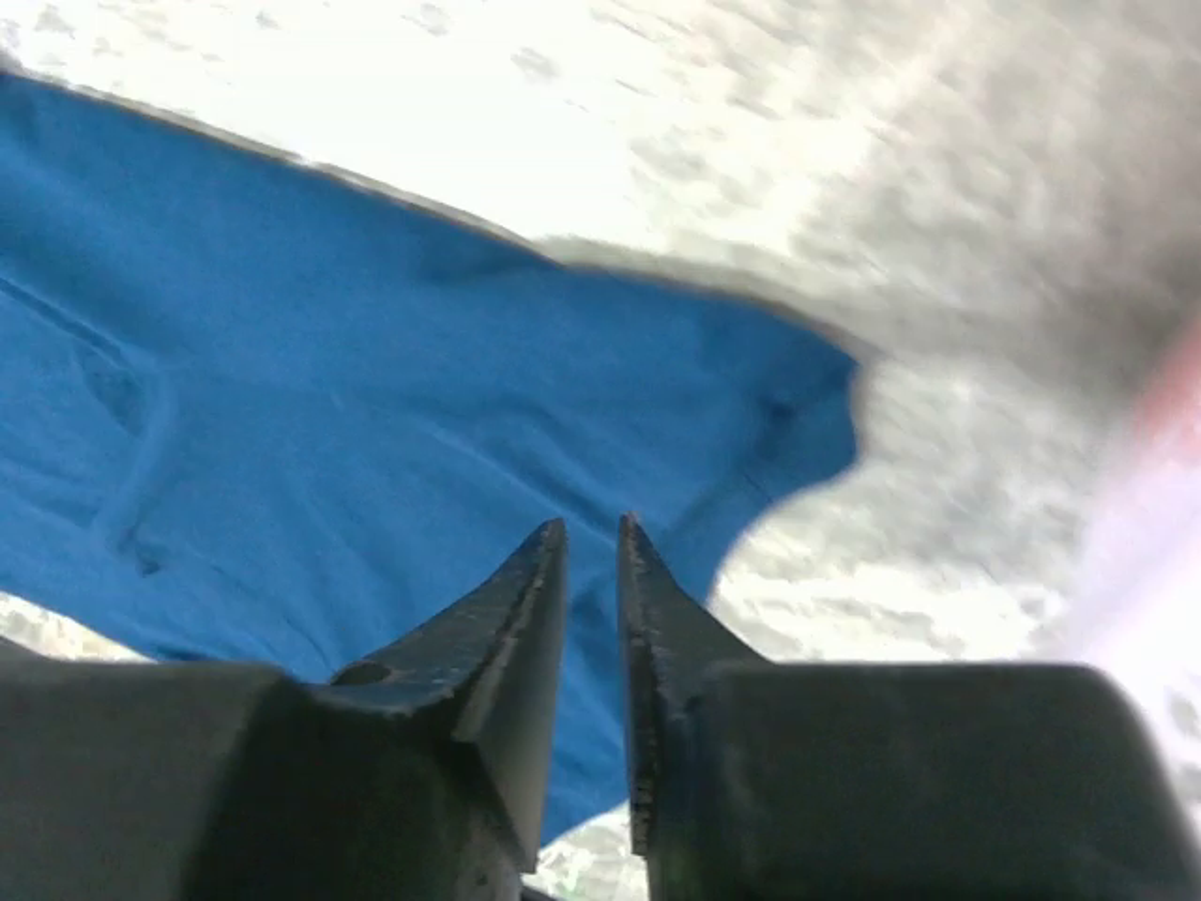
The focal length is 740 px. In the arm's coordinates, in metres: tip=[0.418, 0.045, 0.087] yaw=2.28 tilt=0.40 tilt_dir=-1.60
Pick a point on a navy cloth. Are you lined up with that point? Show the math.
Navy cloth: pixel (297, 402)
Going straight down, the gripper lands at: (674, 375)
Gap right in the picture ≈ -0.130 m
Gap up in the picture ≈ -0.030 m
Picture right, in the arm's axes = (cos(yaw), sin(yaw)) = (cos(2.28), sin(2.28)) = (-0.651, 0.759)
Picture up, in the arm's axes = (-sin(yaw), cos(yaw)) = (-0.759, -0.651)
Move = gap right * picture right + gap up * picture up = -0.130 * (-0.651, 0.759) + (-0.030) * (-0.759, -0.651) = (0.107, -0.079) m
New position = tip + move = (0.418, 0.045) + (0.107, -0.079) = (0.525, -0.034) m
Length of the move = sqrt(0.107^2 + (-0.079)^2) = 0.133 m
Lined up (within 0.02 m)? 0.133 >= 0.02, so no
